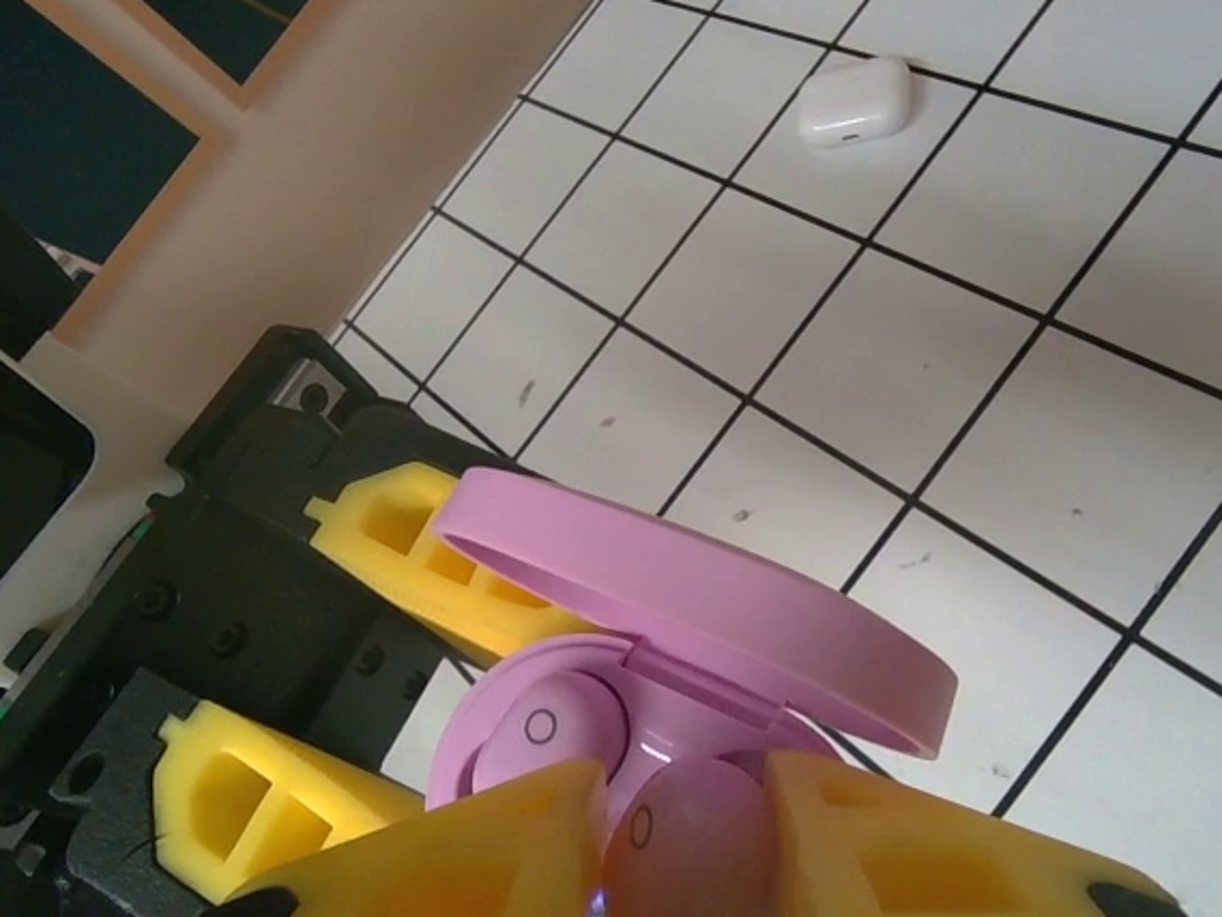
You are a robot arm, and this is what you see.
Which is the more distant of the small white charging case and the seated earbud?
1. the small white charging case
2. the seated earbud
1.
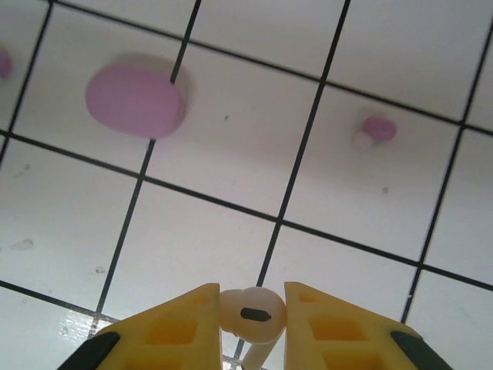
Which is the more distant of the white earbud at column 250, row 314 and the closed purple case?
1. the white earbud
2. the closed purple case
2.
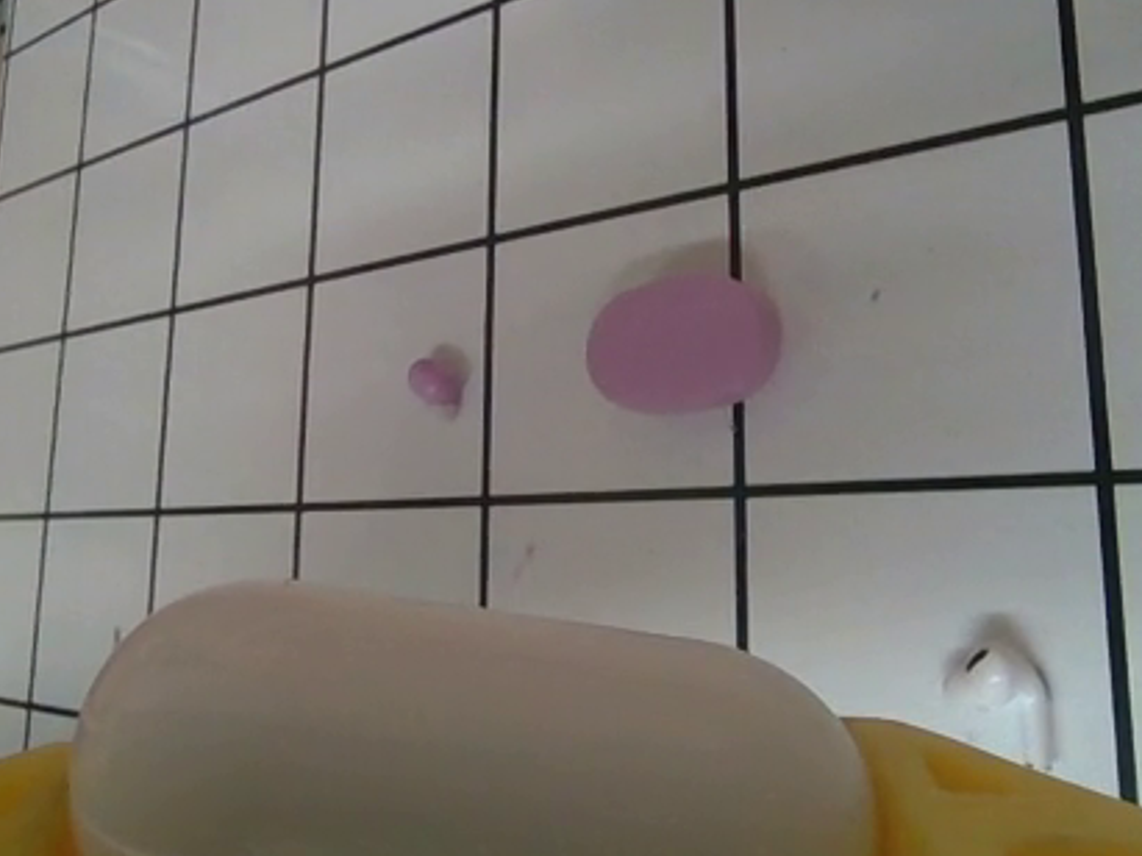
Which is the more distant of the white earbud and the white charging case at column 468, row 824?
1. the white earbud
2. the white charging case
1.
